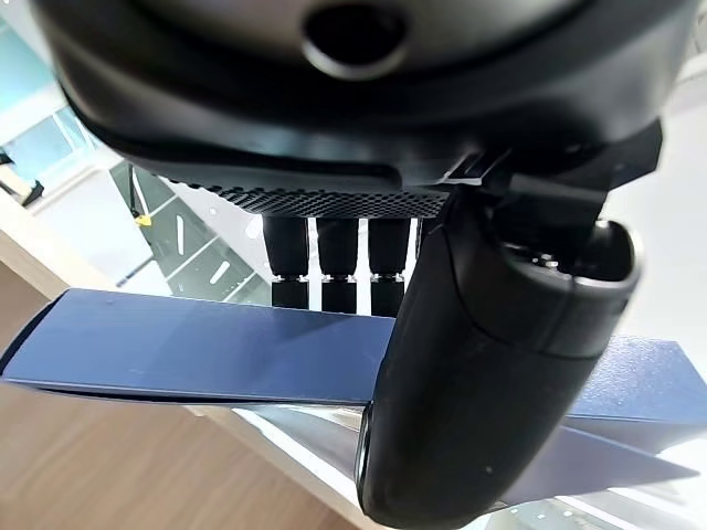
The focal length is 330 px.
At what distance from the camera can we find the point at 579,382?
68 mm

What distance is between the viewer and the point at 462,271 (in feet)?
0.21

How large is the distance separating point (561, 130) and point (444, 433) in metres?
0.06

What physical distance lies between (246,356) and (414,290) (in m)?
0.07

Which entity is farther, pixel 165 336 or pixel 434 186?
pixel 165 336

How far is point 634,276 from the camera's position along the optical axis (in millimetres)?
62

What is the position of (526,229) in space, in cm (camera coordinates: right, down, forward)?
(2.9, -0.9, 6.2)

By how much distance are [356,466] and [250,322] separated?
0.06 metres

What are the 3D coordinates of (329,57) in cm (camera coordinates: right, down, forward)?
(-0.6, -3.3, 4.9)

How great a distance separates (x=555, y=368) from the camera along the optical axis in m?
0.06

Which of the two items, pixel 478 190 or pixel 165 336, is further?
pixel 165 336

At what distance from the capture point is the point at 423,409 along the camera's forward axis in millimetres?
77

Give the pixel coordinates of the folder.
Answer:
(209, 354)

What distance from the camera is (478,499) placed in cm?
8.0

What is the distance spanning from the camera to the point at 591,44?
0.04 metres

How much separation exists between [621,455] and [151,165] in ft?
0.57

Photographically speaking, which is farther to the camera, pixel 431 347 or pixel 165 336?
pixel 165 336

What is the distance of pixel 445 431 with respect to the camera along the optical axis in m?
0.08
